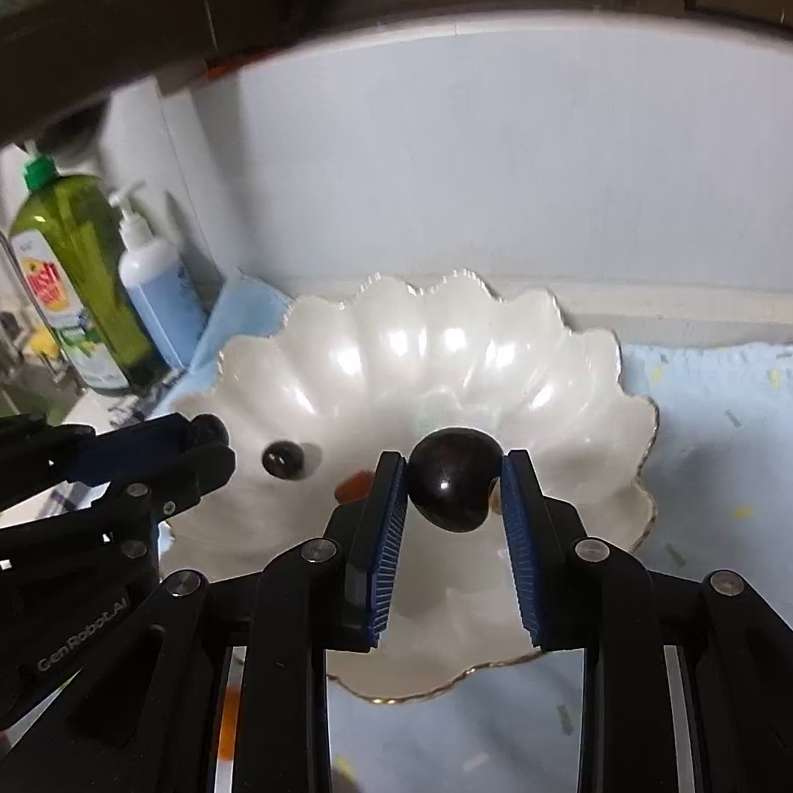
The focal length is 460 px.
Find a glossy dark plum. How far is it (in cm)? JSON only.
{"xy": [452, 489], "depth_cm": 11.6}
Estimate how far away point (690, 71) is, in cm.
22.0
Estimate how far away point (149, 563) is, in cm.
8.8
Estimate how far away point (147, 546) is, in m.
0.092
